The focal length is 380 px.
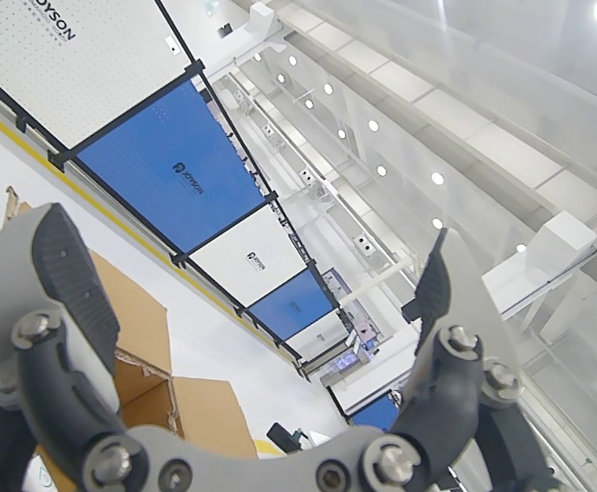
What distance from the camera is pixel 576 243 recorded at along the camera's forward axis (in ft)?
18.362

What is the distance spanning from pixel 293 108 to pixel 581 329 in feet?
23.202

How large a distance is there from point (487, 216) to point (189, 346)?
6.145 metres

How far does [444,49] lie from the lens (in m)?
6.611

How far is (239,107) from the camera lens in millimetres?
8131

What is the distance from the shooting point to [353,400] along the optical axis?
6.163 metres

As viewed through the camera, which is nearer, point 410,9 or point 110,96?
point 110,96

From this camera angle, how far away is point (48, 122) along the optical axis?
210.6 cm

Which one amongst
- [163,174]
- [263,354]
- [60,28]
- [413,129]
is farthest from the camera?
[413,129]

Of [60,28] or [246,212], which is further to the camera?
[246,212]

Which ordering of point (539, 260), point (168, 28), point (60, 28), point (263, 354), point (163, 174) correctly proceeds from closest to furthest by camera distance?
point (60, 28), point (168, 28), point (163, 174), point (263, 354), point (539, 260)

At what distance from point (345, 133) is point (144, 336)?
8627 millimetres

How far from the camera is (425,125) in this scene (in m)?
7.516

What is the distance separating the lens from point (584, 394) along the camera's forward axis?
7.534 metres

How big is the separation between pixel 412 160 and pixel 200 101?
20.159ft

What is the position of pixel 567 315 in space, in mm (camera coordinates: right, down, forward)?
(4719, 1214, 7062)

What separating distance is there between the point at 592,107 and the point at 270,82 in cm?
623.5

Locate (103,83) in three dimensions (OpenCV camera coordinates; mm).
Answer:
(-1210, -1012, 2126)

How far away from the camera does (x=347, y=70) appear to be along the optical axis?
26.998ft

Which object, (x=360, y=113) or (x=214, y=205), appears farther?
(x=360, y=113)

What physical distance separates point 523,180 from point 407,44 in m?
3.301

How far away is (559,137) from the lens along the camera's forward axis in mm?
6218

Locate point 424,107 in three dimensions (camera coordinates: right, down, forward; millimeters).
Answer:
(2343, -2577, 7050)
